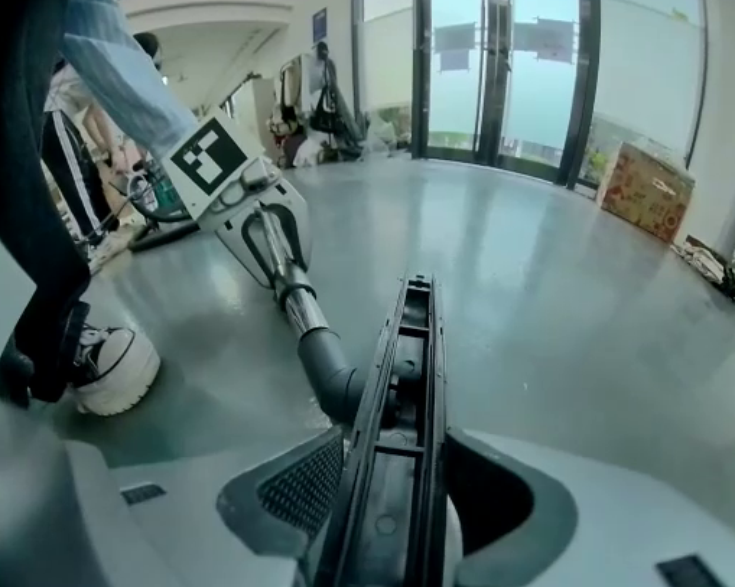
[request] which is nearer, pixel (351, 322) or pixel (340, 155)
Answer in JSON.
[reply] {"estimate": "pixel (351, 322)"}
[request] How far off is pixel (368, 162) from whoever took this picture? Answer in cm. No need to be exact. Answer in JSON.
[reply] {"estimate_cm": 203}
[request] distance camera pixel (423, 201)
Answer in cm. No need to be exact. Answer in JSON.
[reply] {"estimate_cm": 64}
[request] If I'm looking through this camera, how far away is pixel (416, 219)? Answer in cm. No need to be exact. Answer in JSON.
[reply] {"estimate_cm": 50}
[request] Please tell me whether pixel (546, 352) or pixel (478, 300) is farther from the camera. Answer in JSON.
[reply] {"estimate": "pixel (478, 300)"}
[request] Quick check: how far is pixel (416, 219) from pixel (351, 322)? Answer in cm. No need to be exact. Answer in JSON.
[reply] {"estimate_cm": 36}
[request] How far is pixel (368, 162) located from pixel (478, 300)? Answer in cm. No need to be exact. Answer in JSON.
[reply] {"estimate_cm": 221}
